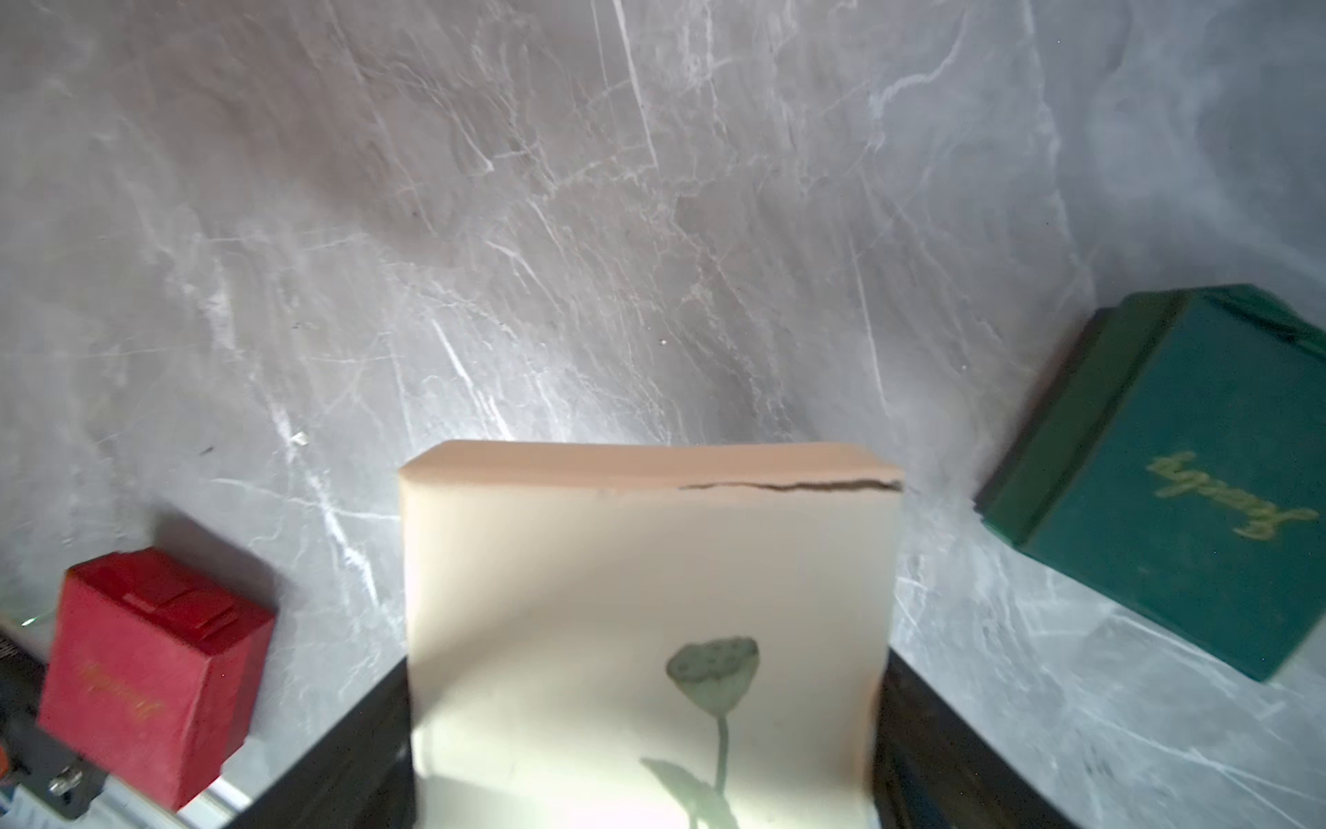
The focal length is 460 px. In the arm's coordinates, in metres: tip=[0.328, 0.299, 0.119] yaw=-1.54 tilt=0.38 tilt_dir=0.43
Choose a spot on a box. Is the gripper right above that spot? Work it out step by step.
Box: pixel (159, 651)
Going straight down, the gripper lands at: (652, 669)
Offset right in the image ≈ -0.234 m
Offset up in the image ≈ -0.069 m, ignoring height (the point only appears above the landing spot because of the viewpoint)
Image right, in the arm's axes = (cos(yaw), sin(yaw)) = (cos(-1.54), sin(-1.54)) = (0.031, -1.000)
Image up, in the arm's axes = (-sin(yaw), cos(yaw)) = (1.000, 0.031)
Move = offset right × image right + offset up × image up = -0.234 × (0.031, -1.000) + (-0.069) × (1.000, 0.031) = (-0.076, 0.232) m
Target = tip + move = (0.328, 0.299) + (-0.076, 0.232) = (0.252, 0.531) m
Length of the move = √((-0.076)² + 0.232²) = 0.244 m
Lined up (within 0.02 m)? 0.244 ≥ 0.02, so no
